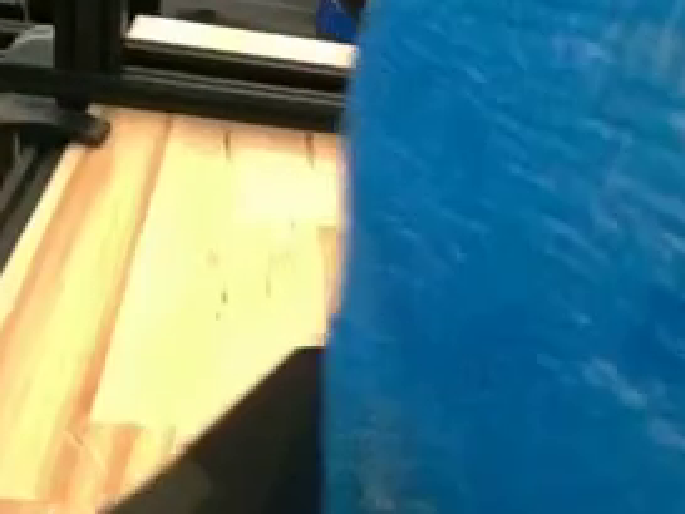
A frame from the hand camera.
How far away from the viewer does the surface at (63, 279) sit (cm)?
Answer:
It's 34.9 centimetres away.
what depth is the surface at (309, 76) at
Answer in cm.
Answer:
Maybe 54.7 centimetres.
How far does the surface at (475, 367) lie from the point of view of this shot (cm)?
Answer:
The camera is 6.8 centimetres from the surface at (475, 367).
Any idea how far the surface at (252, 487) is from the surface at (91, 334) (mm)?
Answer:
Estimated: 271 millimetres.
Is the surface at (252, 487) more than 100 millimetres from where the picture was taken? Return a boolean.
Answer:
False
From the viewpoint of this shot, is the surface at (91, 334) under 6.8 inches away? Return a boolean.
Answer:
False
